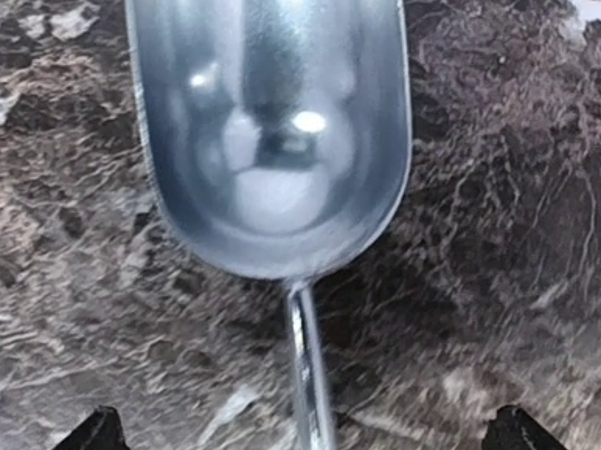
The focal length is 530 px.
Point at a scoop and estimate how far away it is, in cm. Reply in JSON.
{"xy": [266, 28], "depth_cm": 10.2}
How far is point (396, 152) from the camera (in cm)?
11.7
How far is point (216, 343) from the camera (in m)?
0.14
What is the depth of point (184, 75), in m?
0.10
